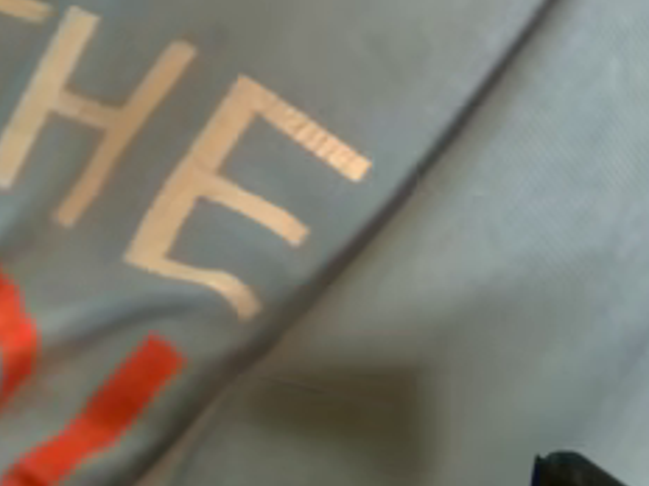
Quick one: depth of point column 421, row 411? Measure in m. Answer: approx. 0.142 meters
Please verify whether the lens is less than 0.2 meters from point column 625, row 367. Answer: yep
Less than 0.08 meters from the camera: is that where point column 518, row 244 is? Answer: nope
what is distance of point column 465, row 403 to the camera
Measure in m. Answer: approx. 0.142 meters
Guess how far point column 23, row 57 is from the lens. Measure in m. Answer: approx. 0.142 meters
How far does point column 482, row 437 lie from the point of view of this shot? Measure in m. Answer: approx. 0.143 meters
